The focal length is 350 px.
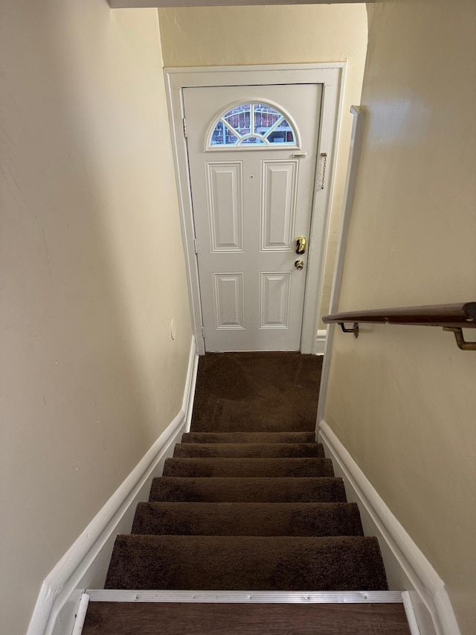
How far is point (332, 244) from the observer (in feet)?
9.43

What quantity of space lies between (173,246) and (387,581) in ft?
6.92

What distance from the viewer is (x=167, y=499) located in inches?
61.8

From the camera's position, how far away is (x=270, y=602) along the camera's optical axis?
929 mm

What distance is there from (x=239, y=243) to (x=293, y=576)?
91.8 inches

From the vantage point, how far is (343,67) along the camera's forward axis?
228 cm

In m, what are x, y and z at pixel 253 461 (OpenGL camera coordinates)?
(0.09, -0.77, -1.88)

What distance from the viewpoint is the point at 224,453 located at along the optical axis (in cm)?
213

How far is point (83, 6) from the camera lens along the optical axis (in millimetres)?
1055

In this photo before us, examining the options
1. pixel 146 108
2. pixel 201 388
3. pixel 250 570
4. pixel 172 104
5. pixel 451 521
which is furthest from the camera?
pixel 201 388

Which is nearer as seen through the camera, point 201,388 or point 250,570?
point 250,570

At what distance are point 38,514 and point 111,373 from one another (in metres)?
0.49

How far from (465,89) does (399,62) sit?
43 cm

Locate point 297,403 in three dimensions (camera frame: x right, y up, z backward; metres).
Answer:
(0.50, -0.72, -2.96)

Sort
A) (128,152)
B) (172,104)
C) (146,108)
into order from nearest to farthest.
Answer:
1. (128,152)
2. (146,108)
3. (172,104)

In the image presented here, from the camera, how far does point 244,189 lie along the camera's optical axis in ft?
8.90

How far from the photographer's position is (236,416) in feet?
9.37

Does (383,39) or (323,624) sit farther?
(383,39)

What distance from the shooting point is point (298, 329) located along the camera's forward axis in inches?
131

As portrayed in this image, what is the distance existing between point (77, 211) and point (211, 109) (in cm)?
188

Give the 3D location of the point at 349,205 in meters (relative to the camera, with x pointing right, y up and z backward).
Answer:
(0.48, 0.48, -1.51)

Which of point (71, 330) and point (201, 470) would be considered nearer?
point (71, 330)

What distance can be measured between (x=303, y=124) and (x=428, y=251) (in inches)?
78.2
